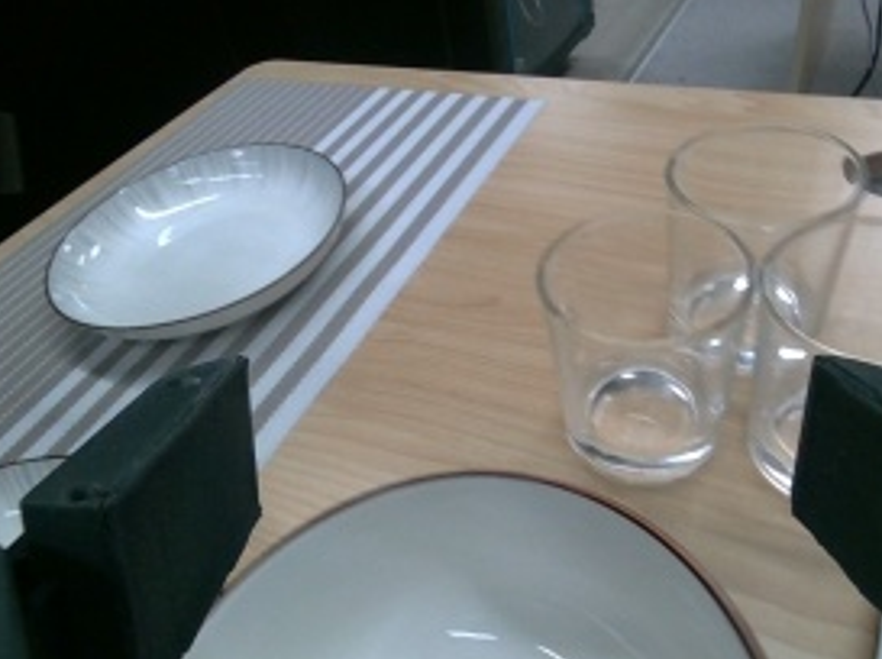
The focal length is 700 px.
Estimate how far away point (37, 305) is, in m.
0.439
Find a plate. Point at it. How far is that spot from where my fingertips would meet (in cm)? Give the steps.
Where the fingertips would meet: at (521, 405), depth ≈ 11.2 cm
Plate: at (208, 237), depth ≈ 46.0 cm
Ahead = object depth - fingertip depth = 46.0 - 11.2 = 34.8 cm
Right of the fingertips ≈ -17.7 cm
Down from the fingertips ≈ -8.5 cm
Distance = √(ahead² + right² + down²) = √(34.8² + (-17.7)² + (-8.5)²) = 40.0 cm
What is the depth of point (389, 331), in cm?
36.7
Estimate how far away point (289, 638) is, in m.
0.159
